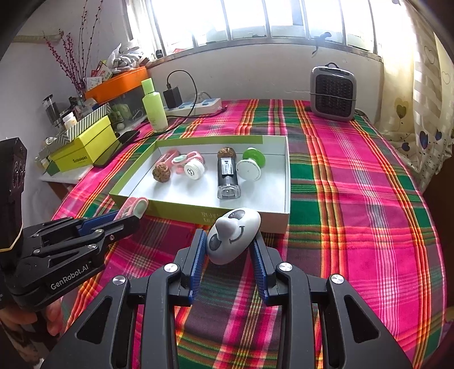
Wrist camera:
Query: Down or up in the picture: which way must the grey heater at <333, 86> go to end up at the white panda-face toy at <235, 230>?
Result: down
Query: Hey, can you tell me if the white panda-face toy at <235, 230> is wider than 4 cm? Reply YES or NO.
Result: NO
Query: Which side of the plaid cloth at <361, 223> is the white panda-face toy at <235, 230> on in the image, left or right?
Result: left
